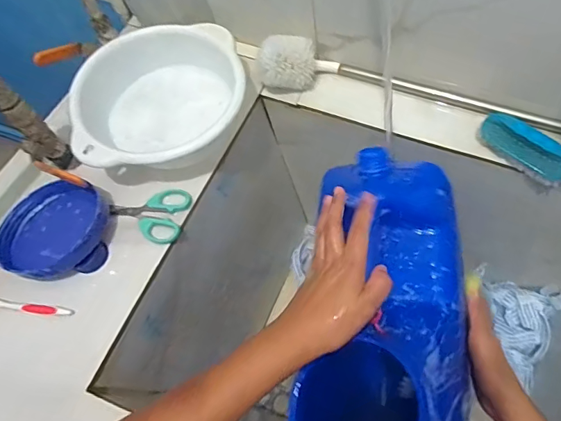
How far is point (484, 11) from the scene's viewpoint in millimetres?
431

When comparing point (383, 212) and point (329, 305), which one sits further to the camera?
point (383, 212)

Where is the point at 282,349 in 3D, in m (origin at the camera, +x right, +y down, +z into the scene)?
(0.004, 0.111, 0.355)

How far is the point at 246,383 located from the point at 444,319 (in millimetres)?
190

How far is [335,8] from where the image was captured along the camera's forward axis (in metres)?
0.53

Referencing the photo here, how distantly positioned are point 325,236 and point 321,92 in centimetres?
28.1

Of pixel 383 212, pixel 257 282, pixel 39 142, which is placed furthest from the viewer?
pixel 257 282

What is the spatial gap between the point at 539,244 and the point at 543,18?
1.596 ft

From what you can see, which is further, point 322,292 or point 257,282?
point 257,282

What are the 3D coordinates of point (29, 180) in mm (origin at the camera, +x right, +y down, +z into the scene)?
(-331, -43, 626)

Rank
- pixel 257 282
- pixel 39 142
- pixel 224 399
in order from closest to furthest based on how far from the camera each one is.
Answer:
pixel 224 399, pixel 39 142, pixel 257 282

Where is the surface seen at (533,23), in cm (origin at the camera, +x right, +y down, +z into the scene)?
(27.7, -20.5, 41.4)

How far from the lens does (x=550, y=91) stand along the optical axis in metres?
0.46

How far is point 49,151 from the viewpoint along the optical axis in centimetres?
57.9

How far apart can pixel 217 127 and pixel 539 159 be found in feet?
1.30

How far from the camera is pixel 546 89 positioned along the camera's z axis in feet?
1.50

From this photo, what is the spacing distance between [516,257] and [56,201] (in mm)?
764

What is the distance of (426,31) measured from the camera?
0.49 metres

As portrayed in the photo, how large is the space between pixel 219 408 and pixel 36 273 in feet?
0.94

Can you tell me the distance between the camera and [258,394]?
349 mm

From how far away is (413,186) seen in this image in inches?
17.19

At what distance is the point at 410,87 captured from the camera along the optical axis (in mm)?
538

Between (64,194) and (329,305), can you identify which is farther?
(64,194)
